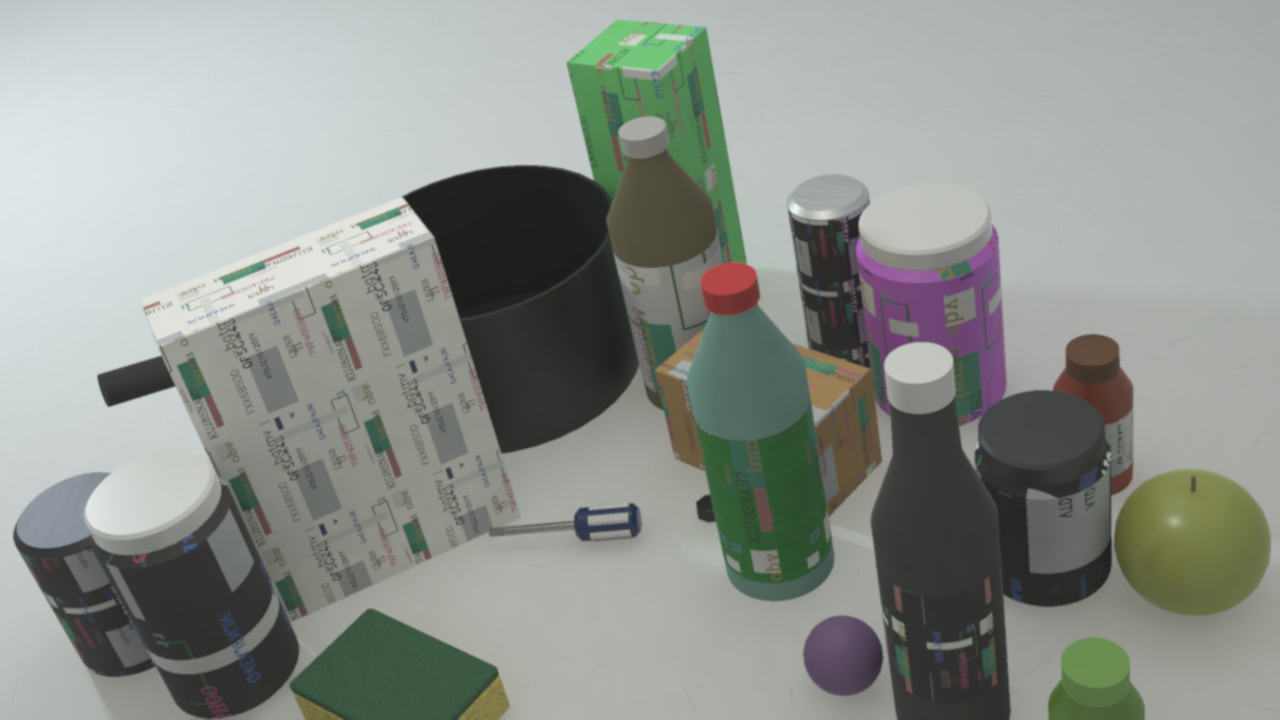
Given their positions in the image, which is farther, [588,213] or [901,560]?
[588,213]

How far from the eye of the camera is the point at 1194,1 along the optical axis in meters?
1.405

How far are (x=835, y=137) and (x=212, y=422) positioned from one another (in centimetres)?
65.2

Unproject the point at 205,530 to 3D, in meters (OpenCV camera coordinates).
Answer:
(-0.237, 0.093, 0.842)

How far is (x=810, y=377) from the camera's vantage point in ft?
3.093

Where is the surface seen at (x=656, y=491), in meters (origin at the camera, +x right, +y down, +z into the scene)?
(0.011, 0.085, 1.001)

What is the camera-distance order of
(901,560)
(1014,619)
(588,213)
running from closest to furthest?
(901,560) → (1014,619) → (588,213)

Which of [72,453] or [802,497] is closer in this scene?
[802,497]

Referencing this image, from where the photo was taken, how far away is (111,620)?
0.922m

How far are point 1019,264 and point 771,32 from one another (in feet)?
1.597

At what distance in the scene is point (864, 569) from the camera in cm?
91.1

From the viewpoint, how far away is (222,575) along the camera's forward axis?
856 mm

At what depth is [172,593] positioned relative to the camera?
0.843m

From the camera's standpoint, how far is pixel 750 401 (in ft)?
2.682

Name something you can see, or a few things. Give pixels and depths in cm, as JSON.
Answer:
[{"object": "bottle", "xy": [758, 444], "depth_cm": 83.2}]

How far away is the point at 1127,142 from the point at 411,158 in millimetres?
638

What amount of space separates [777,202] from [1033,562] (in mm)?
496

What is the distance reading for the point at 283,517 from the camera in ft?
3.034
